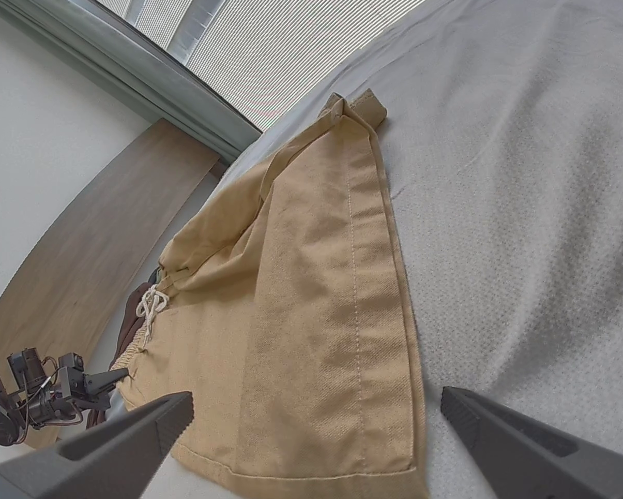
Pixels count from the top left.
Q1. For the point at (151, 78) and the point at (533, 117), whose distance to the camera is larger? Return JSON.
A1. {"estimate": "point at (151, 78)"}

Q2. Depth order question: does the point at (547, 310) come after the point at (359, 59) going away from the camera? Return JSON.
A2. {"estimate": false}

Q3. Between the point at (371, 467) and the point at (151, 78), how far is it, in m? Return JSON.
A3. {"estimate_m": 1.521}

